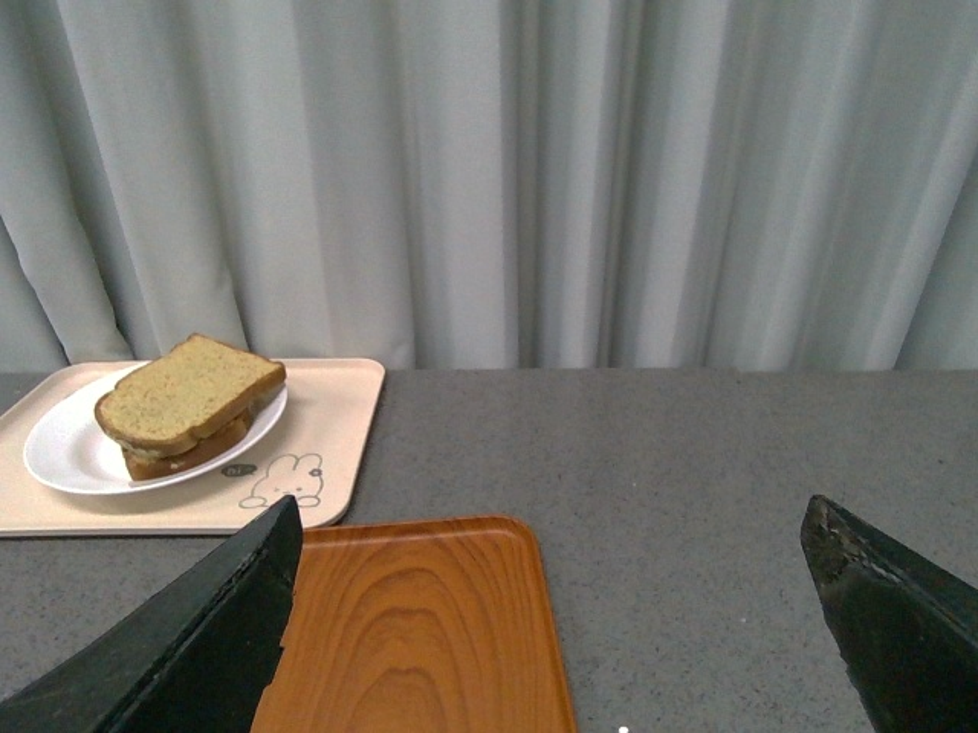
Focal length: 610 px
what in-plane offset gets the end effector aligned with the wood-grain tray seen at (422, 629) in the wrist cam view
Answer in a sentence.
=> Along its own axes, the gripper should go toward the wood-grain tray seen at (422, 629) by 2.1 inches to the left and 11.1 inches down.
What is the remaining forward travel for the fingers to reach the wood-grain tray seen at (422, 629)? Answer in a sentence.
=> Along the gripper's pointing direction, the wood-grain tray seen at (422, 629) lies ahead of the fingertips by 7.5 inches.
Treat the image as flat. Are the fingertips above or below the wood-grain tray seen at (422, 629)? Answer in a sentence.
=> The fingertips appear above the wood-grain tray seen at (422, 629) in the image.
